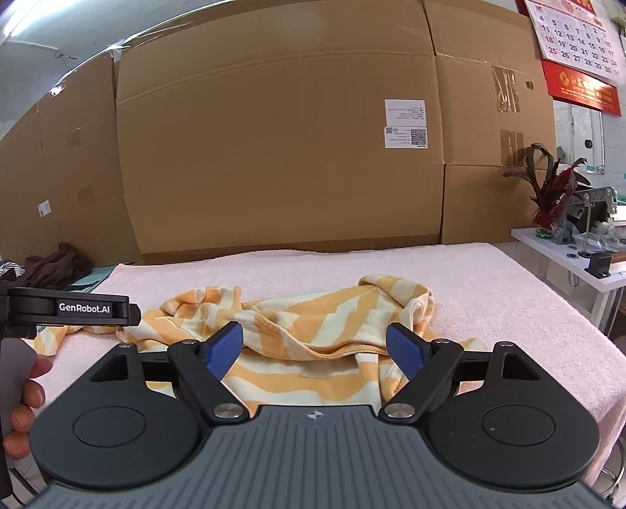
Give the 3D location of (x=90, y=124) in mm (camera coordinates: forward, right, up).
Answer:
(475, -536, 313)

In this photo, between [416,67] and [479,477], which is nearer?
[479,477]

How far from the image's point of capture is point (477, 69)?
1.334ft

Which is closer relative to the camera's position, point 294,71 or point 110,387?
point 110,387

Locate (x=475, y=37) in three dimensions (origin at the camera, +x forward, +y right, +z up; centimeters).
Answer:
(38.5, 30.5, 42.8)

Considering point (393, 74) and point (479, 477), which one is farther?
point (393, 74)

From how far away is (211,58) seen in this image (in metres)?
0.42

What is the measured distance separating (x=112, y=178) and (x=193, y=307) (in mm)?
440

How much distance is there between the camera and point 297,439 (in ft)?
0.16

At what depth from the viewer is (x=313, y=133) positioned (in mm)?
463

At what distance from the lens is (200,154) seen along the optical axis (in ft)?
1.57

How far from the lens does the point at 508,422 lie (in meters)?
0.05

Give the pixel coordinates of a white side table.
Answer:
(571, 258)

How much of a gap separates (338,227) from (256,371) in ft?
1.11

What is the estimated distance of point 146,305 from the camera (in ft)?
1.30

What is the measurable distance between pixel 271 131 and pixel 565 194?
1.772ft

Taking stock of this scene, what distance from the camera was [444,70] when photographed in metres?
0.41

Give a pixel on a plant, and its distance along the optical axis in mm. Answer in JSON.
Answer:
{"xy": [552, 188], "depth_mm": 400}

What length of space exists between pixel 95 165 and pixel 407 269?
701 millimetres
